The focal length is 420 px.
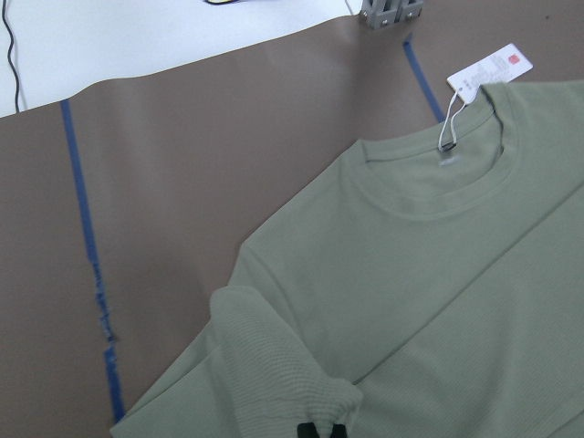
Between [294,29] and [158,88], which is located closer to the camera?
[158,88]

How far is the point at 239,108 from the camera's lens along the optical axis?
18.98 inches

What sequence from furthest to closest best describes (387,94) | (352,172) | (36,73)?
(36,73) > (387,94) > (352,172)

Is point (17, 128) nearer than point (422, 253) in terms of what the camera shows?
No

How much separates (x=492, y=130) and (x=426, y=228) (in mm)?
142

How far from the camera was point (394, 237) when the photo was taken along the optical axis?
43.3cm

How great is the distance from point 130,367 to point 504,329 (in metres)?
0.352

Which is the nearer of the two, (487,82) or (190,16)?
(487,82)

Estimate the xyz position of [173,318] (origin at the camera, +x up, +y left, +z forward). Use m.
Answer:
(-0.093, 0.114, 0.409)

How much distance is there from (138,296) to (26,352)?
114 mm

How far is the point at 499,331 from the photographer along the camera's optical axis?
0.401 meters

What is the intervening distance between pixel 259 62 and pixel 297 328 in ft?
1.014

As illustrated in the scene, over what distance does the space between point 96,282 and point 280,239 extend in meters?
0.187

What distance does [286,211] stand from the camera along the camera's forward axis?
44.2cm

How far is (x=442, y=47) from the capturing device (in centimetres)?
50.8

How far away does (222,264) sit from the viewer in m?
0.425

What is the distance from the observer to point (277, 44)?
0.510 meters

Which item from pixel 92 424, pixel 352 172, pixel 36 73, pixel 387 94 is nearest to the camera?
pixel 92 424

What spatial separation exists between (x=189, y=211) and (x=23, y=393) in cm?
22.6

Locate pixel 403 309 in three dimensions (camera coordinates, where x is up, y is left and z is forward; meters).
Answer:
(-0.085, -0.107, 0.409)

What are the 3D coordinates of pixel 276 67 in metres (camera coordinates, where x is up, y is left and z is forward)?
(0.181, 0.018, 0.499)

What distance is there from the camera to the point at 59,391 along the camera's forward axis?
0.389 m

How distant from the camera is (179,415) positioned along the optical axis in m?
0.381
